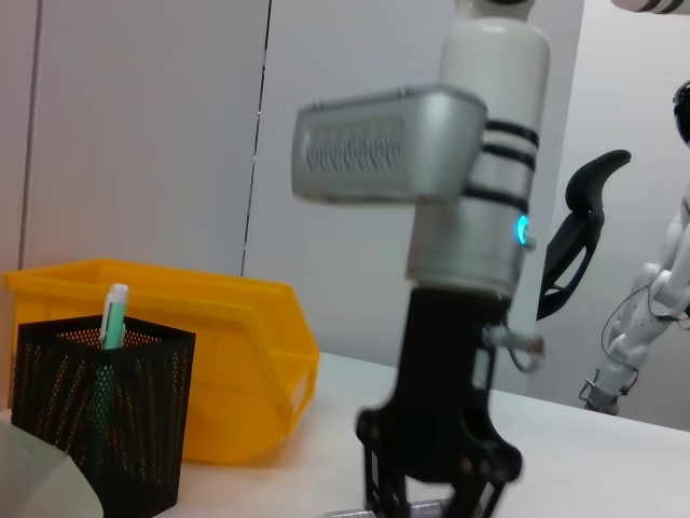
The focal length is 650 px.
- Which one is more distant from the lens: the pen holder seen at (96, 426) or point (199, 202)?
- Point (199, 202).
- Which one is more distant from the lens: point (577, 64) or point (659, 496)?
- Point (577, 64).
- Which one is more distant from the lens: point (604, 459) or point (284, 182)?
- Point (284, 182).
- Which one is more distant from the lens: point (165, 40) or point (650, 380)?
- Point (650, 380).
- How far is the pen holder seen at (96, 426) to point (165, 40)? A rough figure will do. Spell it out.
- Forty-six centimetres.
- dist point (659, 496) to point (199, 202)? A rough figure will do. Spell it out.
- Fifty-six centimetres.
